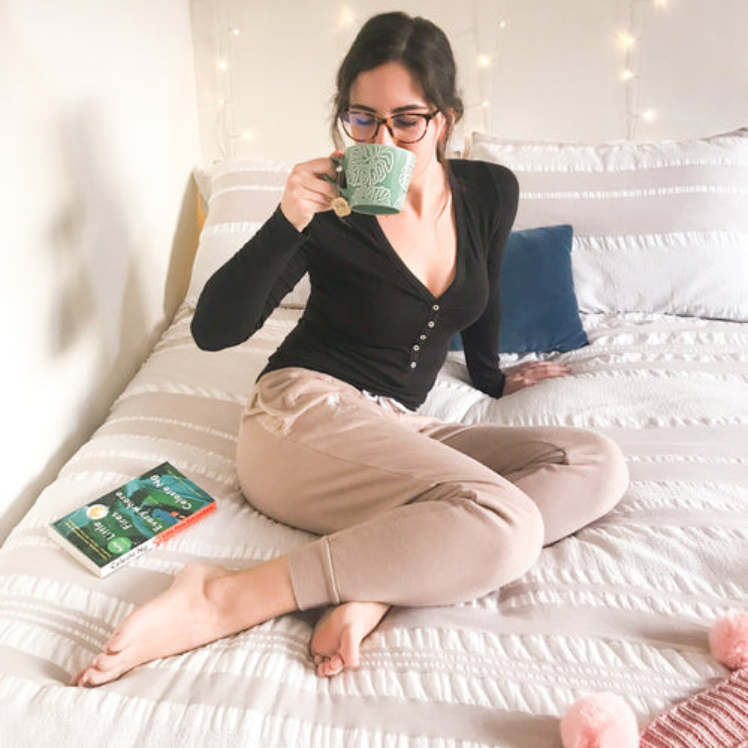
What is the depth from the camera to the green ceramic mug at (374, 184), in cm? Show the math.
Edge pixels: (335, 179), (411, 179)
Physical size parallel to the image plane ≈ 9.4 cm
Size in pixels = 411 − 335 = 76 px
Focal length ≈ 720 px
Distance = focal length × physical size / size in pixels = 720 × 9.4 / 76 = 89.1 cm
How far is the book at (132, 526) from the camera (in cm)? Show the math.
Edge pixels: (69, 555), (194, 483)
Physical size parallel to the image plane ≈ 21.9 cm
Size in pixels = √((194 − 69)² + (555 − 483)²) = 144 px
Distance = focal length × physical size / size in pixels = 720 × 21.9 / 144 = 109.5 cm
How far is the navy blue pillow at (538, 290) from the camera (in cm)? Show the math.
Edge pixels: (544, 226), (544, 354)
Physical size parallel to the image plane ≈ 29.0 cm
Size in pixels = 354 − 226 = 128 px
Distance = focal length × physical size / size in pixels = 720 × 29.0 / 128 = 163.1 cm
